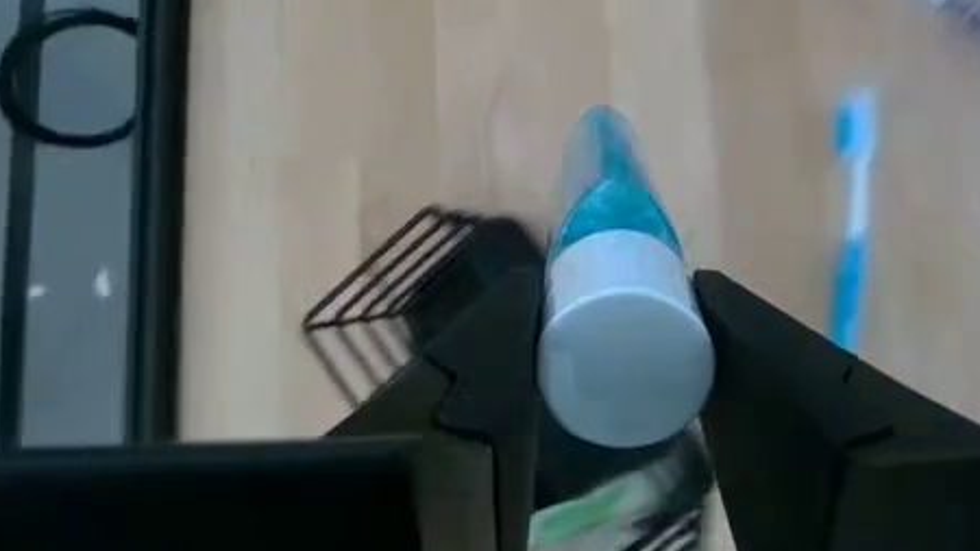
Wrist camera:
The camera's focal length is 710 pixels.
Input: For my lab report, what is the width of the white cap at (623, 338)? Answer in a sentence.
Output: From the image, the width of the white cap at (623, 338) is estimated at 2.0 cm.
